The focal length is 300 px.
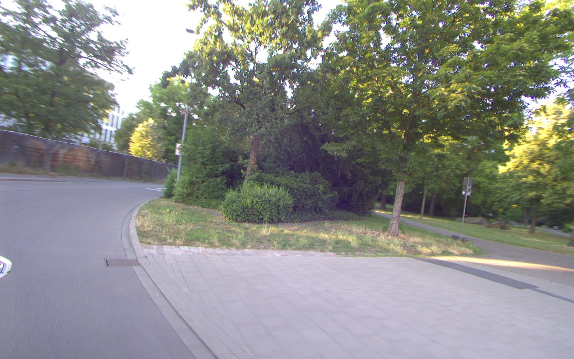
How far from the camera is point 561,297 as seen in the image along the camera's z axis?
6.12 metres

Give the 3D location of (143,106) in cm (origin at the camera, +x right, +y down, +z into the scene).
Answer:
(-2382, -1284, 4862)

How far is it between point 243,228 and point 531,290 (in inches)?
287

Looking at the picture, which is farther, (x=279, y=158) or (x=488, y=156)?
(x=488, y=156)

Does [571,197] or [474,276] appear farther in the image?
[571,197]

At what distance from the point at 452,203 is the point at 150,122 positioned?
134 feet

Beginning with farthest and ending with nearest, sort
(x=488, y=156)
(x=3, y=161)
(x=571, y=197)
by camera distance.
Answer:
1. (x=488, y=156)
2. (x=571, y=197)
3. (x=3, y=161)

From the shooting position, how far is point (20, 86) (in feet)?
62.9

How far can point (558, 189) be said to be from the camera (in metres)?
26.4

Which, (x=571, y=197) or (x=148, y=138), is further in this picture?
(x=148, y=138)

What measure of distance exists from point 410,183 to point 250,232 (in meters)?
7.12

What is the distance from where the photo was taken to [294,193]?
12.5 meters

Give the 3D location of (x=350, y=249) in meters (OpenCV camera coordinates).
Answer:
(1.79, 1.71, 8.45)

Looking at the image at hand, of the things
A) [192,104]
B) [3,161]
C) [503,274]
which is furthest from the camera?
[3,161]

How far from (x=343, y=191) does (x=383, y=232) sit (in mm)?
5449

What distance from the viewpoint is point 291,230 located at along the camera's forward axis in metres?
9.75

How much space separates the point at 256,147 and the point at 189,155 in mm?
3499

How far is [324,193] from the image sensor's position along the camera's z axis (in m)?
14.3

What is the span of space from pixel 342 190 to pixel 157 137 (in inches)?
1050

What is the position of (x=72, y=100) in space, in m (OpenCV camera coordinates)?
(-15.28, -5.89, 20.91)

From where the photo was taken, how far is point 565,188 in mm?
25853

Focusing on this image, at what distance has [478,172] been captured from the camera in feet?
125

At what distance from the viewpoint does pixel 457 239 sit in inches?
554
